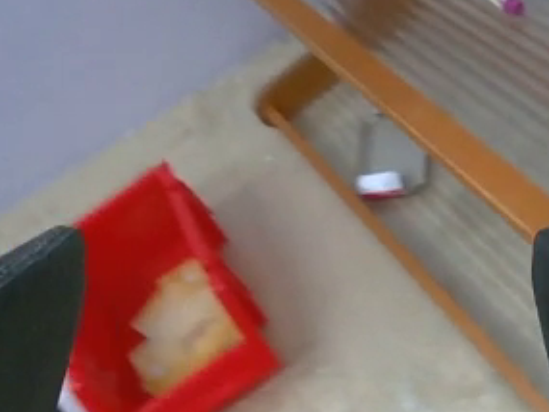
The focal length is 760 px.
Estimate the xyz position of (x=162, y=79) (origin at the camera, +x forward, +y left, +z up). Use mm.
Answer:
(737, 108, 123)

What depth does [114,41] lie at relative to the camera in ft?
2.280

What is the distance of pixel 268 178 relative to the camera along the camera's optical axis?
63.1 cm

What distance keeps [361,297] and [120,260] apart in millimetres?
203

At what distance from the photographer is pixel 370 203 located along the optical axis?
56.3 centimetres

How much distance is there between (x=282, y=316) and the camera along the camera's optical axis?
54.7 cm

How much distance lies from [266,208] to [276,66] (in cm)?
16.8

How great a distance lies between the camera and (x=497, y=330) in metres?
0.464

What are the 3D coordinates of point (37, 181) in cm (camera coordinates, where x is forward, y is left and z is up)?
(77.8, 23.9, 2.5)

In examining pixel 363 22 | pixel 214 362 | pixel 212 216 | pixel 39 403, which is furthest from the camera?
pixel 212 216

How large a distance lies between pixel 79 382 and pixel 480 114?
30.1cm

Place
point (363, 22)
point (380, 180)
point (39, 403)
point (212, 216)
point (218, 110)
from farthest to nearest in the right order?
point (218, 110) > point (212, 216) > point (380, 180) > point (363, 22) > point (39, 403)

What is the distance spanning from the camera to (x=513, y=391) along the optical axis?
0.439m

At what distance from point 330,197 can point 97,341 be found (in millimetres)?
201

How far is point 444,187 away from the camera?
53.9cm

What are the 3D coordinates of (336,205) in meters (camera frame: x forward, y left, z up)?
(0.581, -0.048, 0.001)

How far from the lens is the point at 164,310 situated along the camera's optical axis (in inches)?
23.06

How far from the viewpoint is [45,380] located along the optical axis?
13.0 cm

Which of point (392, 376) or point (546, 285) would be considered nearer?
point (546, 285)

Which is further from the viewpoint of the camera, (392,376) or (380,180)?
(380,180)

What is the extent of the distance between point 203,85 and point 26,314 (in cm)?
64.0

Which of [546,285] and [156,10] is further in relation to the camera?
[156,10]

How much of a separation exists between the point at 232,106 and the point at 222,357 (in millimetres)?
283
